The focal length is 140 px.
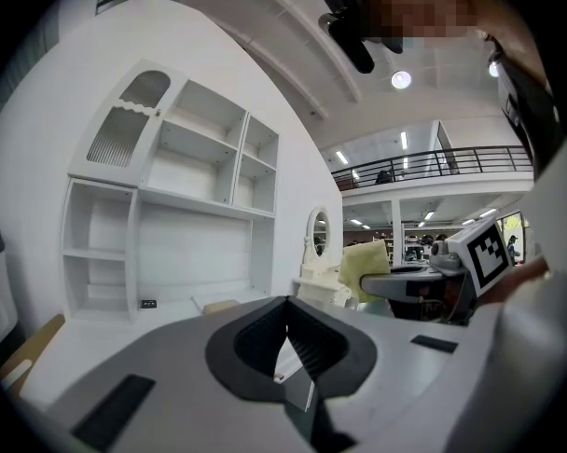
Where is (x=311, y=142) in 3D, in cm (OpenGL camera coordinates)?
(39.2, 120.6, -181.9)

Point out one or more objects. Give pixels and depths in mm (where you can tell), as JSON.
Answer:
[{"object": "book", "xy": [222, 307]}, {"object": "cloth", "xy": [363, 268], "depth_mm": 174}]

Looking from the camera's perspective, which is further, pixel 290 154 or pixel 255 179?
pixel 290 154

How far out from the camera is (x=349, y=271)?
183 millimetres

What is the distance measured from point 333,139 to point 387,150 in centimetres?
223.2

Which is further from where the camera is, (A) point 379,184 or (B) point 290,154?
(A) point 379,184

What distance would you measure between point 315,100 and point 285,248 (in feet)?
17.684

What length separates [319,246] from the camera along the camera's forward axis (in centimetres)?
178.5

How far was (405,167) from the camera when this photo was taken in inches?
134.84

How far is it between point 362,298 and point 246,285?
925 mm

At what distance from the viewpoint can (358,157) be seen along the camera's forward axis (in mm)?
5035

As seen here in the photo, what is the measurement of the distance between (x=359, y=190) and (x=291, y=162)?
3.102 meters

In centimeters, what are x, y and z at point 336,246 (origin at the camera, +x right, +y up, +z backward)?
(82.5, -31.3, -211.4)

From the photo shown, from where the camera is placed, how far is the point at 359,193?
12.132ft

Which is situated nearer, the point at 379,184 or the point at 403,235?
the point at 403,235

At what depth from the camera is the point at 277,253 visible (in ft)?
3.977

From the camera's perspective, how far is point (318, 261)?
1.590m

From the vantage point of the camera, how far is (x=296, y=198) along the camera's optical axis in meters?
1.462
